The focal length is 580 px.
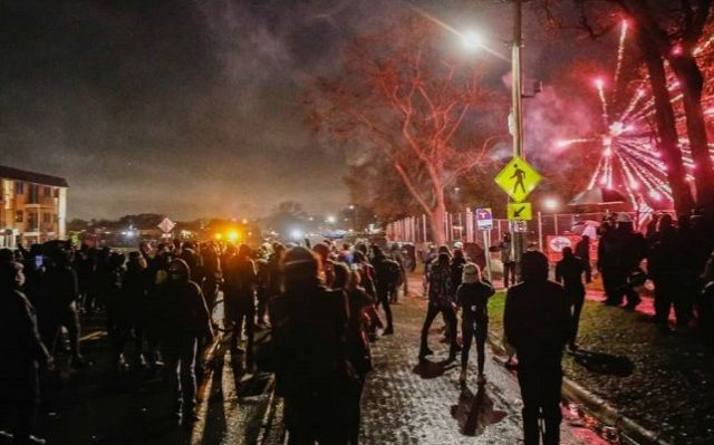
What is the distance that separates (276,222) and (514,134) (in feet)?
213

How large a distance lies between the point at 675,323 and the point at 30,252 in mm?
13794

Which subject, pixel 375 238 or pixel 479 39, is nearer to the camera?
pixel 479 39

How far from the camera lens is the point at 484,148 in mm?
34805

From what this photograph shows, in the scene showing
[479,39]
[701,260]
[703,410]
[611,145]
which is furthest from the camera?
[611,145]

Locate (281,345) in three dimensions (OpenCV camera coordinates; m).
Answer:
(-0.49, 0.80, 3.81)

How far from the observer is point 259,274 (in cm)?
1356

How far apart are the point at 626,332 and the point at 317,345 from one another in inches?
345

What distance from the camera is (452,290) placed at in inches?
399

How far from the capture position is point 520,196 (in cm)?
1317

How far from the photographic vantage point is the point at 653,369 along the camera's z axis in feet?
27.4

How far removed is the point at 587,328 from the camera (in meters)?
11.6

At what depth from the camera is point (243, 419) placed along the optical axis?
689 centimetres

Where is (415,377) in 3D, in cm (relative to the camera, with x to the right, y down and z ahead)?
(90, 238, 896)

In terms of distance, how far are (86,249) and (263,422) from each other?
11420mm

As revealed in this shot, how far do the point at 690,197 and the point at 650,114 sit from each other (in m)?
12.3

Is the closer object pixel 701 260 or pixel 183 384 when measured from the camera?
pixel 183 384

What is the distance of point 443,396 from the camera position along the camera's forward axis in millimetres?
7851

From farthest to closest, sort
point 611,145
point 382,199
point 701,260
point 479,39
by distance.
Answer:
1. point 382,199
2. point 611,145
3. point 479,39
4. point 701,260

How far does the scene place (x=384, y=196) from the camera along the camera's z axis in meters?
56.2

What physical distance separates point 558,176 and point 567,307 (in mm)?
42788

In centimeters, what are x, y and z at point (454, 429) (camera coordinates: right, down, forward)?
(108, 229, 646)

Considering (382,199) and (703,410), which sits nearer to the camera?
(703,410)
